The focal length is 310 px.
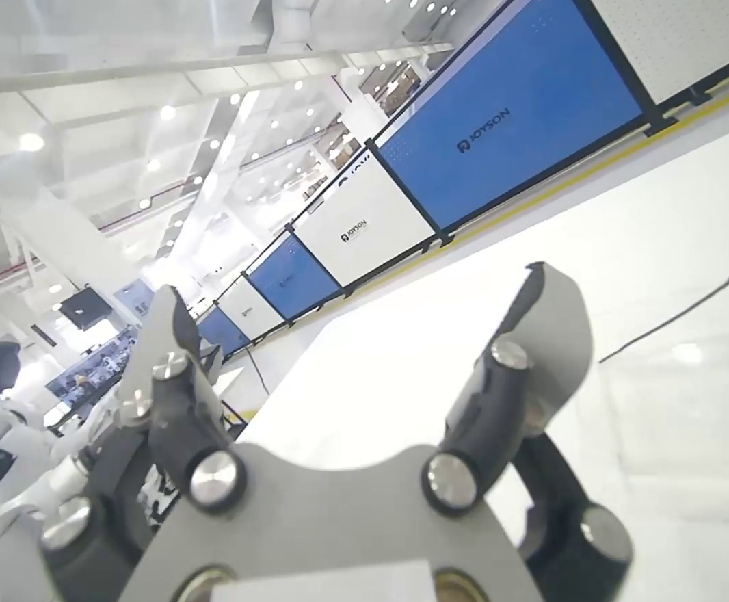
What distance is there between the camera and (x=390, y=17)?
4.776 m

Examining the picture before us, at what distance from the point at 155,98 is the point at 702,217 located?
4.425m

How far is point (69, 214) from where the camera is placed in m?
2.782

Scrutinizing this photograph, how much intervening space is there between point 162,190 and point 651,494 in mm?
5767

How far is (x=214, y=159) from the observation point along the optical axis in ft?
15.834

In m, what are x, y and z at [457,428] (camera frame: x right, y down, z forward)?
(0.021, 0.028, 0.072)

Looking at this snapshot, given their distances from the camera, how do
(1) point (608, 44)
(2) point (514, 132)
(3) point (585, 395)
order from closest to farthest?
(3) point (585, 395)
(1) point (608, 44)
(2) point (514, 132)

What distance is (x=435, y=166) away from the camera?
6.050 feet

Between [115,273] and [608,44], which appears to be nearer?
[608,44]

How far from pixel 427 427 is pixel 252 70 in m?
5.129

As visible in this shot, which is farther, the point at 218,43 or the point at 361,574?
the point at 218,43

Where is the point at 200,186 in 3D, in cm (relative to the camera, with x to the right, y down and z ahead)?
(-279.9, -197.5, 493.5)

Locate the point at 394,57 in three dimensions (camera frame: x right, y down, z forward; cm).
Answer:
(55.8, -444.8, 498.2)

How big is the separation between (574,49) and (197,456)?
1.942 m

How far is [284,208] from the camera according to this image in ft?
18.293

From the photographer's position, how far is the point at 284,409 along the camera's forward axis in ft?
2.169

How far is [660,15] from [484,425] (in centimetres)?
191.2

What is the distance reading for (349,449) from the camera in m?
0.421

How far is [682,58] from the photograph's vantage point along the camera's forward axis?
1135mm

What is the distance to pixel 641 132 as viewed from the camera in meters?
1.372

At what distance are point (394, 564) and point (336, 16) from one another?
19.900ft

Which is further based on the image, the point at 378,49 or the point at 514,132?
the point at 378,49

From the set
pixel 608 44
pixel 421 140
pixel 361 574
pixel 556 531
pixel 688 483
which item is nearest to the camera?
pixel 361 574
